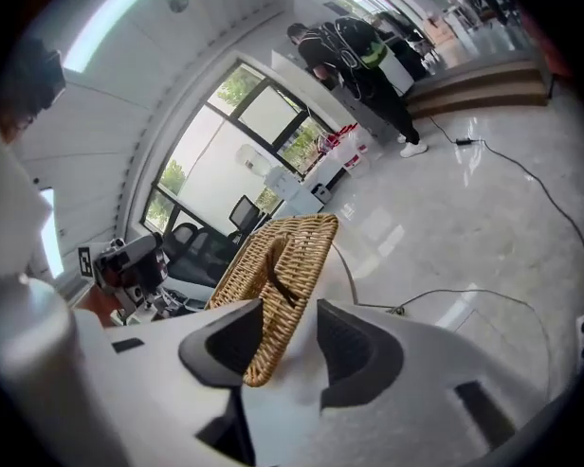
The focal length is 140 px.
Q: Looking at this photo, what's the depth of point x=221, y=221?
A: 247 cm
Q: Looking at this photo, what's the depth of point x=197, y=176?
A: 212 cm
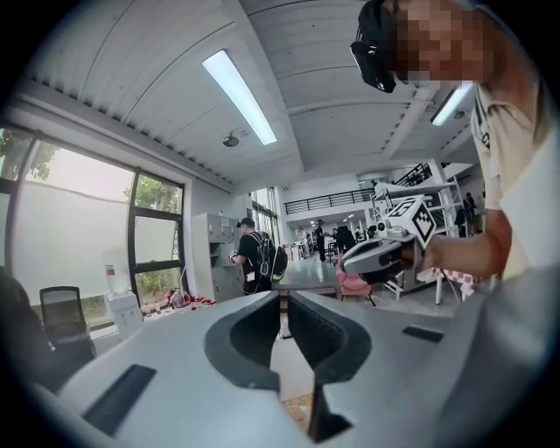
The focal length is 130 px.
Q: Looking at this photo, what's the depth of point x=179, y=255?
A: 205 cm
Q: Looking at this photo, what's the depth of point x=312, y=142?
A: 215 cm
